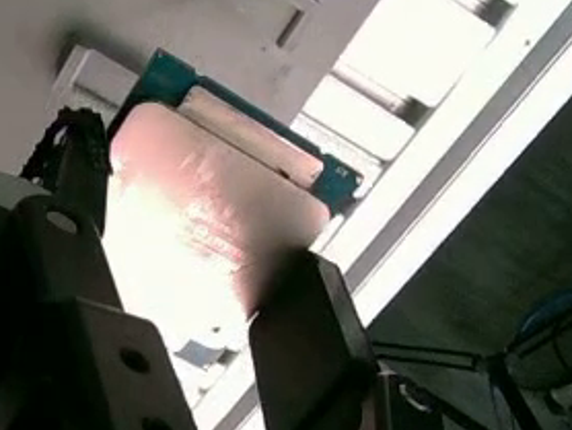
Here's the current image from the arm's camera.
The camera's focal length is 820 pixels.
camera distance the surface at (507, 359) minus the surface at (56, 77) (metres) = 1.071
farther target (the surface at (509, 352), the surface at (336, 140)) = surface at (509, 352)
lens-to-surface at (237, 70) distance (metres) = 0.267
the surface at (494, 77) depth (from camera) (metres) = 0.290
estimated 3D distance, the surface at (237, 70) to the surface at (56, 77) (metres) = 0.059
camera range to the surface at (340, 13) (metres) = 0.265
the surface at (509, 352) distance from the surface at (507, 359) (metres) = 0.062
the surface at (340, 13) distance from the surface at (336, 140) (metres) = 0.047
